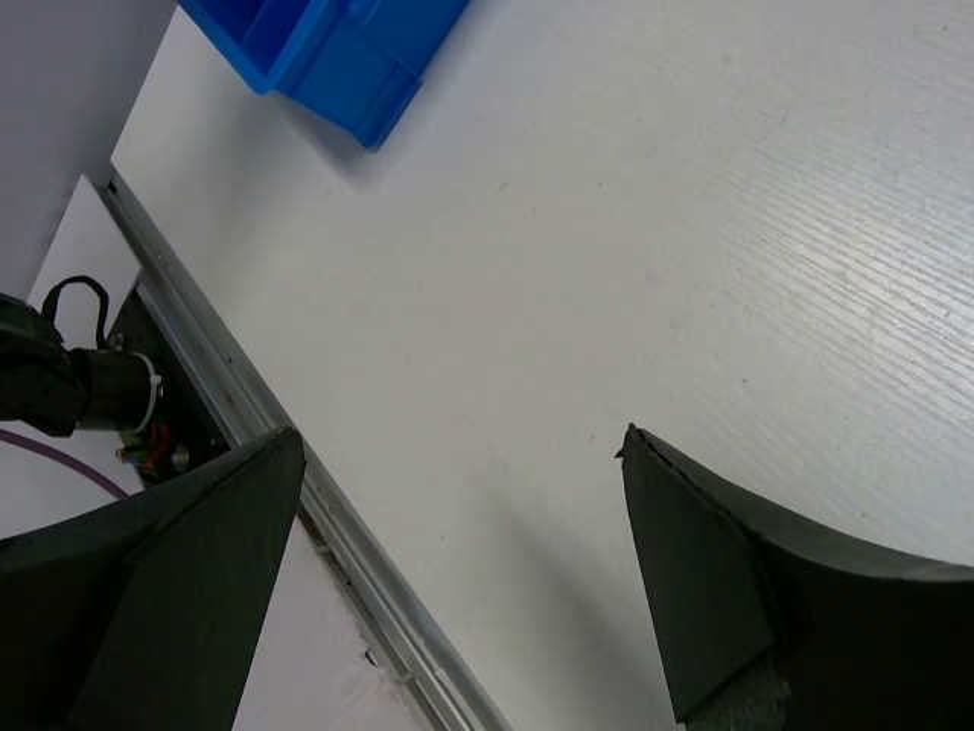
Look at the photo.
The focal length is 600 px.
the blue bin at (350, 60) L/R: Left.
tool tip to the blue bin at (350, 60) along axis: 0.261 metres.
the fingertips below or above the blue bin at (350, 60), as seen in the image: Below.
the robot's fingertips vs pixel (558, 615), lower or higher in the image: Higher.
